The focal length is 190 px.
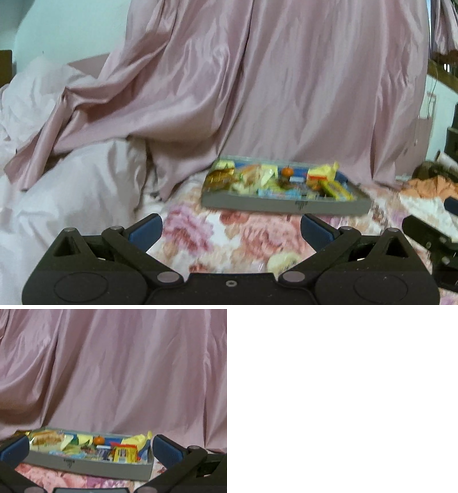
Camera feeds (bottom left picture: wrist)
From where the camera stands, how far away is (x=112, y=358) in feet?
2.134

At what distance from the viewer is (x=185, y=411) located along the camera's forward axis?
2.233 ft

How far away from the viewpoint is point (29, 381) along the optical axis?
52.5 cm

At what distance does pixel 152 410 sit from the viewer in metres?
0.657

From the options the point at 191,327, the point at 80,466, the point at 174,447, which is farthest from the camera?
the point at 191,327

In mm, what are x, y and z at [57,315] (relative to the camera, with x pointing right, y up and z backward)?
(-185, 292, -588)

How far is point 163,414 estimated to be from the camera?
0.672 meters

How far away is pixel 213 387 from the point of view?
665 mm

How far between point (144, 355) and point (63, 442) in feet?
1.203

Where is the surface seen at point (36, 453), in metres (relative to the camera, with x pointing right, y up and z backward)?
(-0.159, -0.112, -0.372)

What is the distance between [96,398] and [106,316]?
0.304 meters

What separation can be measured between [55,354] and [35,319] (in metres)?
0.169

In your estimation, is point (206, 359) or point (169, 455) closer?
point (169, 455)

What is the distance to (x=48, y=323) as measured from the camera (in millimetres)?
600

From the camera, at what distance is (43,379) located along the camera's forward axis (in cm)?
55.8

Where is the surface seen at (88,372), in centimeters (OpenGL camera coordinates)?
(-8.6, 9.9, -66.7)

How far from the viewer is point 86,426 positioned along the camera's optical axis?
2.168 ft

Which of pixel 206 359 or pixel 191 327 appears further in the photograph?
pixel 206 359

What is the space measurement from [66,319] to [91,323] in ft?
0.447

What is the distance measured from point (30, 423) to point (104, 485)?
0.357 m

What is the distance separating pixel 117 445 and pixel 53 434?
0.610ft

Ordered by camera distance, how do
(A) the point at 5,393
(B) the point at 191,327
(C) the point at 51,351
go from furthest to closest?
(B) the point at 191,327
(C) the point at 51,351
(A) the point at 5,393
